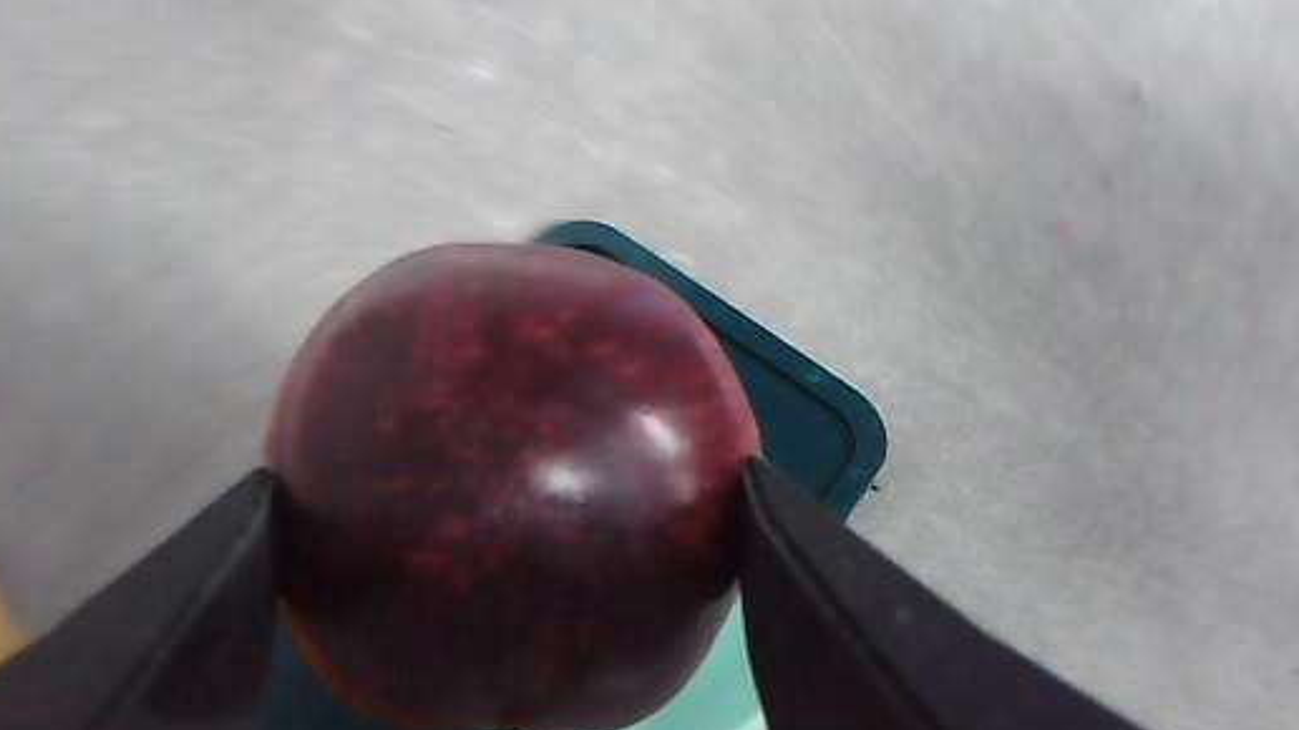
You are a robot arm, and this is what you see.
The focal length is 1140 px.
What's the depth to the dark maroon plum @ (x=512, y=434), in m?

0.112

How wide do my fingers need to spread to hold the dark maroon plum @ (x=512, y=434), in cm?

4.6

